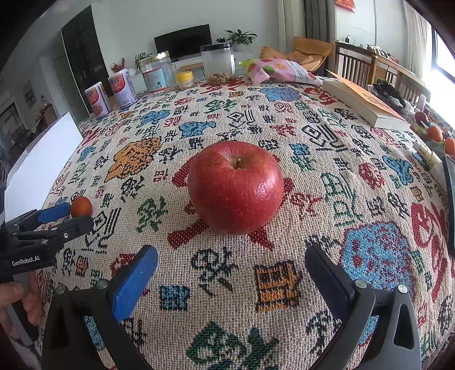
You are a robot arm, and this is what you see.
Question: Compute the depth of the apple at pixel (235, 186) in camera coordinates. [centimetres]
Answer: Maybe 10.2 centimetres.

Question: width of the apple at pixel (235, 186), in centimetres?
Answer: My estimate is 6.5 centimetres.

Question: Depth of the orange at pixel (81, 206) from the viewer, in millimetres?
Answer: 148 millimetres.

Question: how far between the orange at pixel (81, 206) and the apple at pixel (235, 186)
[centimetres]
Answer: I get 18.1 centimetres.

